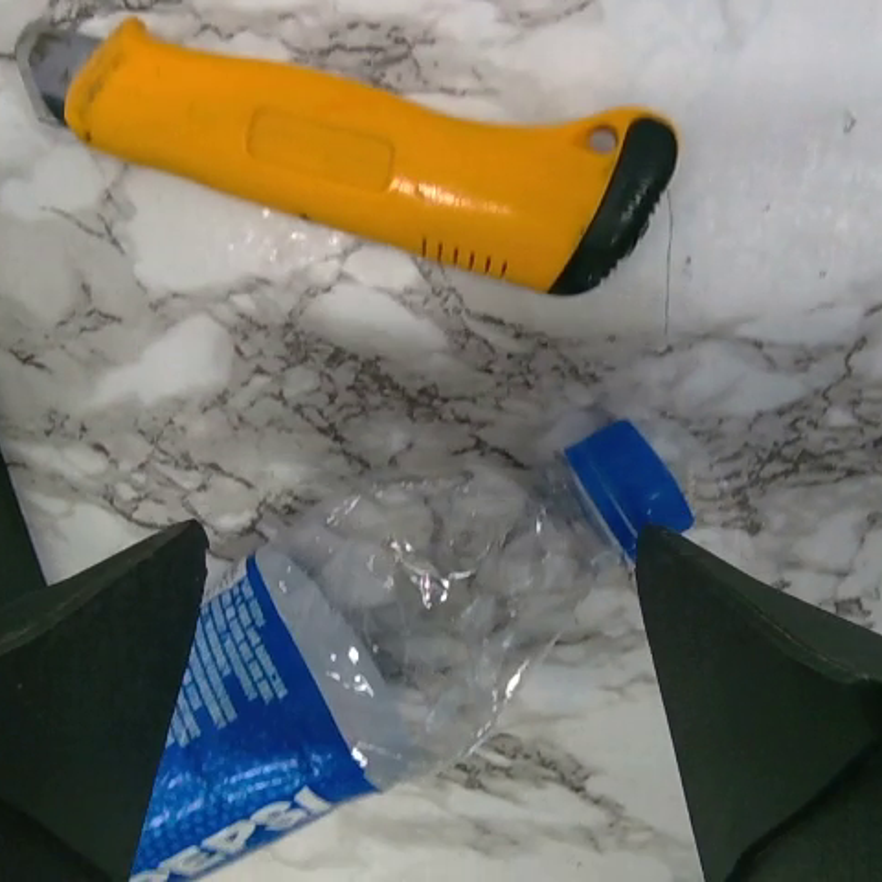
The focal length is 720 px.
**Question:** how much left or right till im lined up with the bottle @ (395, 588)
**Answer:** Left by 0.3 in

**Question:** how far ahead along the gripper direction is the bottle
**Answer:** 0.6 in

